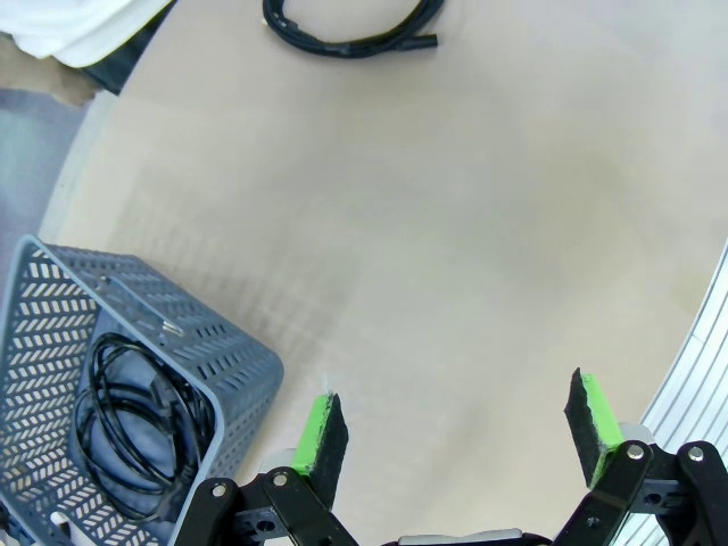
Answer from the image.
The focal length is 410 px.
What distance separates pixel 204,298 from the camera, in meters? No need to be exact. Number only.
0.35
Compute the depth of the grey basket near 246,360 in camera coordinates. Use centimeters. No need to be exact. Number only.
29
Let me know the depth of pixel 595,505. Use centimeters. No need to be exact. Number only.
7
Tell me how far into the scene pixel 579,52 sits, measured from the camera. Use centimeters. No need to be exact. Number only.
29
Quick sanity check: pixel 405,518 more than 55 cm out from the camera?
No
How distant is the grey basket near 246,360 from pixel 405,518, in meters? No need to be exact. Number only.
0.20
